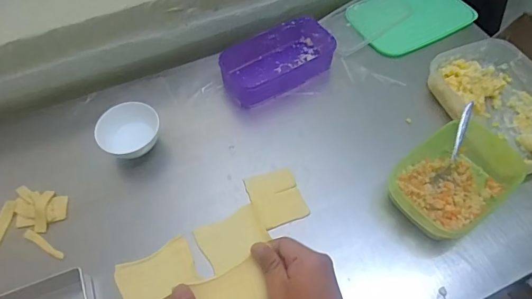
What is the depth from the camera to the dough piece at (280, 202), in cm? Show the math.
Opposite edges: (267, 173), (285, 223)
Actual span across the line of sight: about 8.4 cm
Span in pixels = sqrt((285 - 267)^2 + (223 - 173)^2) = 53 px
Focal length: about 390 px
Distance from the camera = focal length * actual span / span in pixels = 390 * 8.4 / 53 = 61.8 cm
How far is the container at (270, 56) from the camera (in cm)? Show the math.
Opposite edges: (224, 86), (333, 36)
Actual span across the line of sight: about 22.8 cm
Span in pixels = sqrt((333 - 224)^2 + (86 - 36)^2) = 120 px
Distance from the camera = focal length * actual span / span in pixels = 390 * 22.8 / 120 = 74.1 cm
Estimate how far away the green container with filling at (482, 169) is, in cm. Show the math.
Opposite edges: (498, 135), (412, 221)
Actual span across the line of sight: about 18.5 cm
Span in pixels = sqrt((498 - 412)^2 + (221 - 135)^2) = 122 px
Distance from the camera = focal length * actual span / span in pixels = 390 * 18.5 / 122 = 59.1 cm
